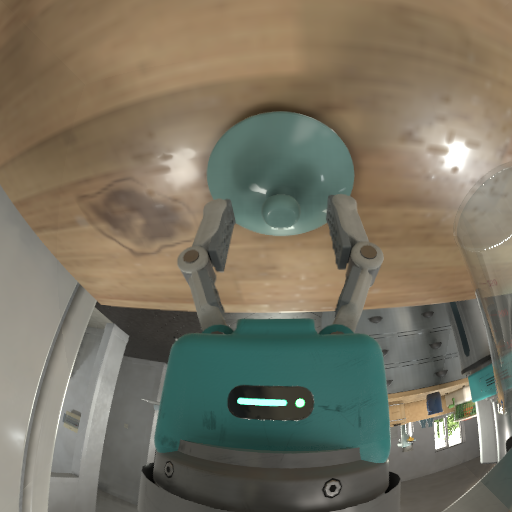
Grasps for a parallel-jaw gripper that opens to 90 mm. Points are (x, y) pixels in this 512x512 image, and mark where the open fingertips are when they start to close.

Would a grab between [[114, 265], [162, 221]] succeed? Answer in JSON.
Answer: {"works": false, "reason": "misses"}

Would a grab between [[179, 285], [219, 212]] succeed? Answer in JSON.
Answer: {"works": true}

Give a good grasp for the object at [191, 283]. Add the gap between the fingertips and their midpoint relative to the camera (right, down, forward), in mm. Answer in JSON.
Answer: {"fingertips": [[163, 247], [252, 274]], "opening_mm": 39, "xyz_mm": [-20, 2, 103]}

